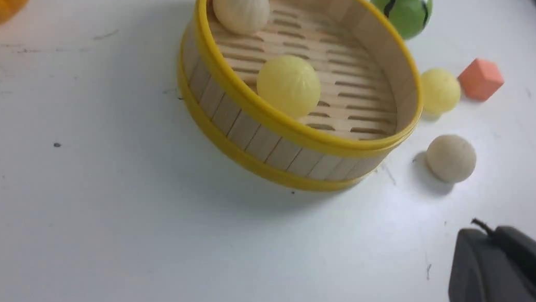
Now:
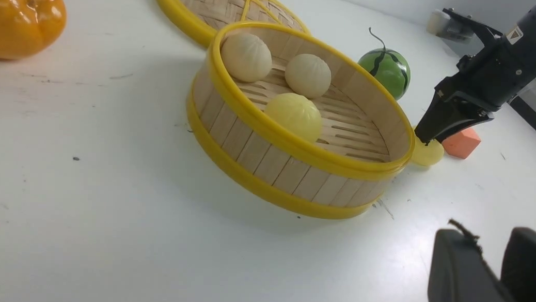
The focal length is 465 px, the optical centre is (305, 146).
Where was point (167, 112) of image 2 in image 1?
[154, 76]
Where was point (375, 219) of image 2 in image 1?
[375, 186]
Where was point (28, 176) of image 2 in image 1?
[5, 170]
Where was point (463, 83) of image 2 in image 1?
moved
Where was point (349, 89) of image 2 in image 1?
[360, 33]
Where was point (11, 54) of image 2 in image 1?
out of view
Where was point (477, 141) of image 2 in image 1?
[499, 83]
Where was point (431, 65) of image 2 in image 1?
out of view
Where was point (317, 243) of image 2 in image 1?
[310, 220]
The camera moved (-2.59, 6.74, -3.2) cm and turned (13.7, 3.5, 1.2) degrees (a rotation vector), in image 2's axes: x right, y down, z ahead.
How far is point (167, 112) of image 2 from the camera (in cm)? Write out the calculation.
In image 1: (154, 76)
Lens distortion: small
Without the rotation = (154, 76) rotated by (-13.7, -3.5, -1.2) degrees = (123, 191)
Parallax in y = 191 - 112 = 79 px
Pixels from centre = 191 - 146 = 45 px
Depth = (focal length * move down - pixels from centre * move ahead) / parallax = (465 * 6.74 - 45 * (-3.2)) / 79 = (3134.1 - (-144)) / 79 = 3278.1 / 79 = 41.5 cm
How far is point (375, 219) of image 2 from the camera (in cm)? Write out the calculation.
In image 1: (375, 186)
Lens distortion: small
Without the rotation = (375, 186) rotated by (-13.7, -3.5, -1.2) degrees = (351, 301)
Parallax in y = 301 - 219 = 82 px
Pixels from centre = 301 - 146 = 155 px
Depth = (focal length * move down - pixels from centre * move ahead) / parallax = (465 * 6.74 - 155 * (-3.2)) / 82 = (3134.1 - (-496)) / 82 = 3630.1 / 82 = 44.3 cm
